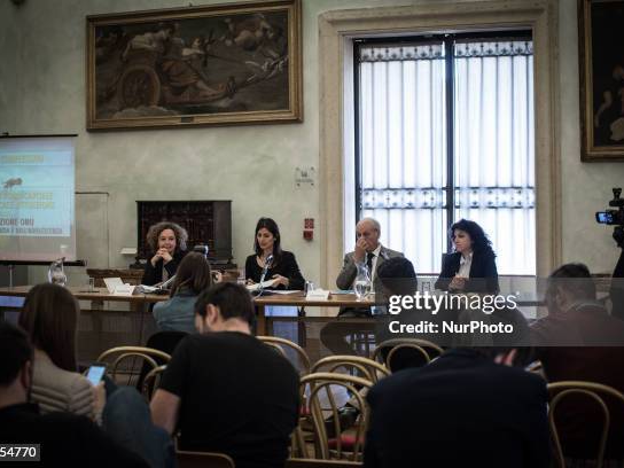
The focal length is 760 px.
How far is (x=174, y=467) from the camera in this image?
2377mm

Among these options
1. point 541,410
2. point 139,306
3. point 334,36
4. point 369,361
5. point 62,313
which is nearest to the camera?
point 541,410

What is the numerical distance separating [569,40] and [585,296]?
19.5 ft

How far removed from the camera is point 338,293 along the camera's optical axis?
21.4 ft

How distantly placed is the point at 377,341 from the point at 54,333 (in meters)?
2.83

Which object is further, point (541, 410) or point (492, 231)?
point (492, 231)

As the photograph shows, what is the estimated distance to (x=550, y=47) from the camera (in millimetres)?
8594

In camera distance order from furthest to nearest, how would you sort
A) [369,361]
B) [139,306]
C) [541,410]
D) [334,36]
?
[334,36], [139,306], [369,361], [541,410]

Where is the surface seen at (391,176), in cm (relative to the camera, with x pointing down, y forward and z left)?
(-73, 951, -100)

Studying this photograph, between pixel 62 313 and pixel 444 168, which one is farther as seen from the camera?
pixel 444 168

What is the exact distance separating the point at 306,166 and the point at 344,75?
120cm

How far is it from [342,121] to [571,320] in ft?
20.1

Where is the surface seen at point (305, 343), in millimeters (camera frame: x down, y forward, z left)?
(840, 5797, 48)

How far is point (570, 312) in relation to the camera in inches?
133

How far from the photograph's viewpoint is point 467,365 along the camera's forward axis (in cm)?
203

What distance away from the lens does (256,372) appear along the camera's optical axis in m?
2.68

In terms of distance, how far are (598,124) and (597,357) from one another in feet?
19.5

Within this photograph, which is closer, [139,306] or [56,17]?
[139,306]

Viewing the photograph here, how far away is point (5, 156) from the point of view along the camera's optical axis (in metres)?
9.40

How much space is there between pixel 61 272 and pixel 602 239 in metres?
5.85

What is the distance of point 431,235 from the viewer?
9.46 metres

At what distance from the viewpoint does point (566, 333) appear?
10.7 feet

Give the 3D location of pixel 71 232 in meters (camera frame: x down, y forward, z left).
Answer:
(-0.02, 9.10, 2.89)
